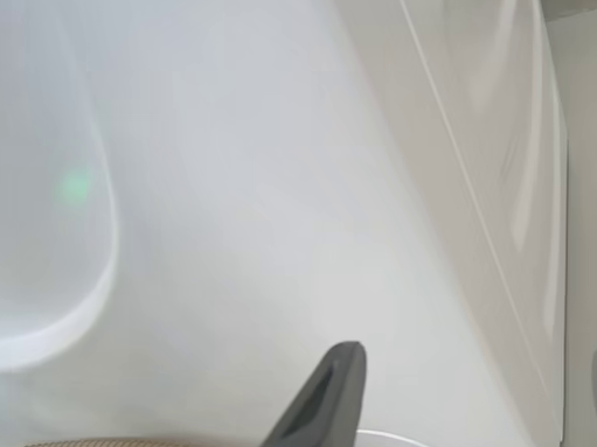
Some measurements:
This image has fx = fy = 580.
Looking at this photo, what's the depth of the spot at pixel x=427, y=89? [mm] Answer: roughly 195 millimetres
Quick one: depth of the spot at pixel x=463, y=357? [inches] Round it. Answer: roughly 9 inches
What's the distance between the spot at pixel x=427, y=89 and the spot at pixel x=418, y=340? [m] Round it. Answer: roughly 0.10 metres
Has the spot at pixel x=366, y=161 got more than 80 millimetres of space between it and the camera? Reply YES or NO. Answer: YES
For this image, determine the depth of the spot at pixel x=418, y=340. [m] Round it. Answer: roughly 0.23 metres
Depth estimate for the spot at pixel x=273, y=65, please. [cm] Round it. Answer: roughly 16 centimetres
